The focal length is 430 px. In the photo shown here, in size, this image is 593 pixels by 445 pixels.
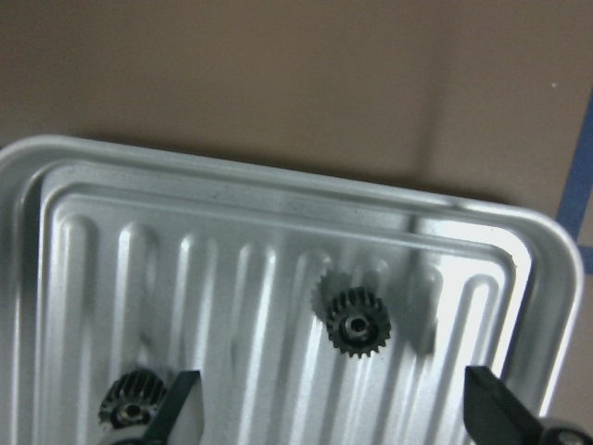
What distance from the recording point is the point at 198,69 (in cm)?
13.6

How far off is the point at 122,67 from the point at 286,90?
52 millimetres

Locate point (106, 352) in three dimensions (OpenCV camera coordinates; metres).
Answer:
(-0.068, 0.046, 0.152)

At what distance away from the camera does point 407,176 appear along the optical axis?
14.6 centimetres

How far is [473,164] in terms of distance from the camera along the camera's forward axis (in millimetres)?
146

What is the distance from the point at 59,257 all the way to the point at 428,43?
140 millimetres

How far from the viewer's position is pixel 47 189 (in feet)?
0.456

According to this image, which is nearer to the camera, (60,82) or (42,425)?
(60,82)

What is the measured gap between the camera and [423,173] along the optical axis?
14.6cm

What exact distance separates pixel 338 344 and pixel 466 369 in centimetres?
4.3

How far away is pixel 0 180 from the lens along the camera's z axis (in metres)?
0.131

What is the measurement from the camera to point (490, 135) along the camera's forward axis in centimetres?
14.4

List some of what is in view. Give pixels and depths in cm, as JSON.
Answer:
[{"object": "ribbed metal tray", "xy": [279, 175], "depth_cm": 13.6}]

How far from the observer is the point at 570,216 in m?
0.151

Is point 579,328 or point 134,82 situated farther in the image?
point 579,328

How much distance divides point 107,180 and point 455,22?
4.82 inches

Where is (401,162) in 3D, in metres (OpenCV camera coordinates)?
(0.035, -0.020, 0.144)
